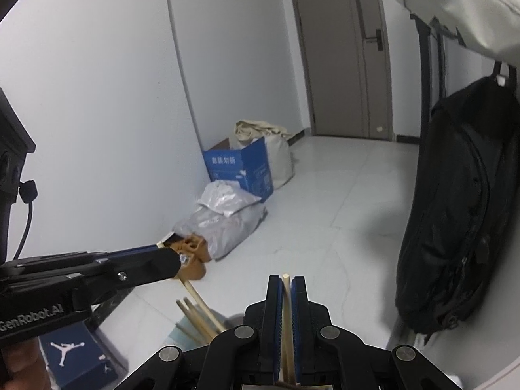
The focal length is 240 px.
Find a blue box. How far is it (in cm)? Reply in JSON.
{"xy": [246, 165], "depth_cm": 126.7}
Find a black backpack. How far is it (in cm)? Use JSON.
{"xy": [473, 155], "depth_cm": 21.4}
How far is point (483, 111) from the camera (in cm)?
21.2
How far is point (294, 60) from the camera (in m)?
2.024
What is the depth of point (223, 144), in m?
1.441
